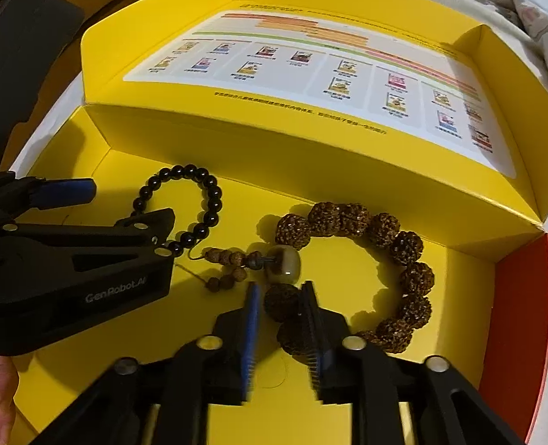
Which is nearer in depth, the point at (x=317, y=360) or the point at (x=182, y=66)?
point at (x=317, y=360)

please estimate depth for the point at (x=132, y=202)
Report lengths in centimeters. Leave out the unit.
18.1

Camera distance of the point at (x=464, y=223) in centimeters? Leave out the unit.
13.1

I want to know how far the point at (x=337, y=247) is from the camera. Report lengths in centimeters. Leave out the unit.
15.7

